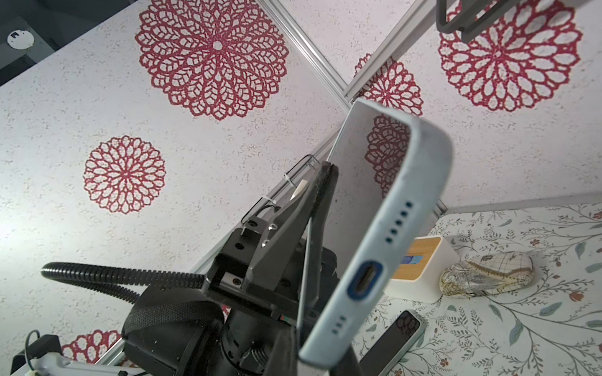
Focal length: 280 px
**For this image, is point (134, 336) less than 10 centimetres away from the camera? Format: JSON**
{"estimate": false}

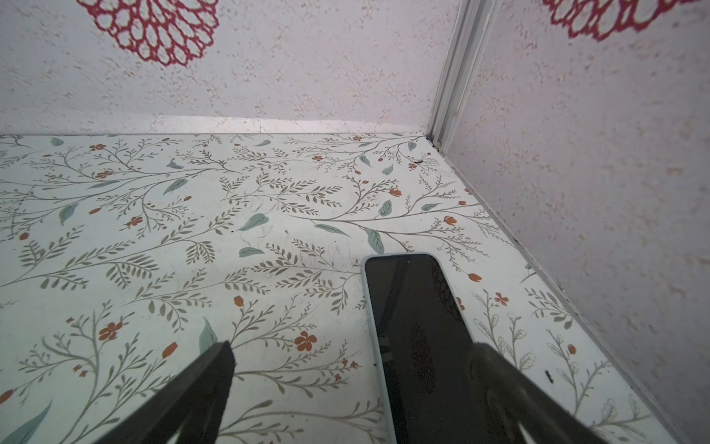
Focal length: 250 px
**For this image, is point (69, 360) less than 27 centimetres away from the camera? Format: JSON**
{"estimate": true}

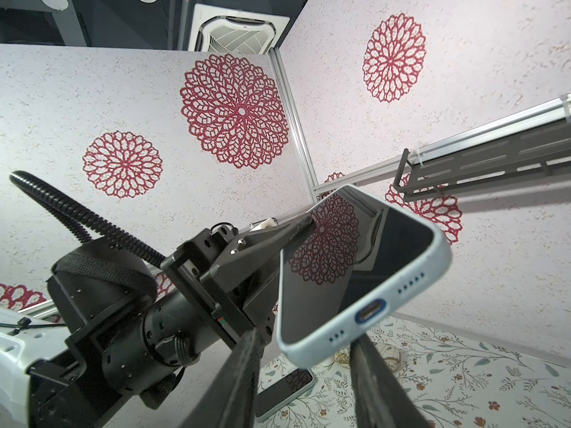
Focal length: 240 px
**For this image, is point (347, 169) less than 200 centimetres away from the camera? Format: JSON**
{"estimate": true}

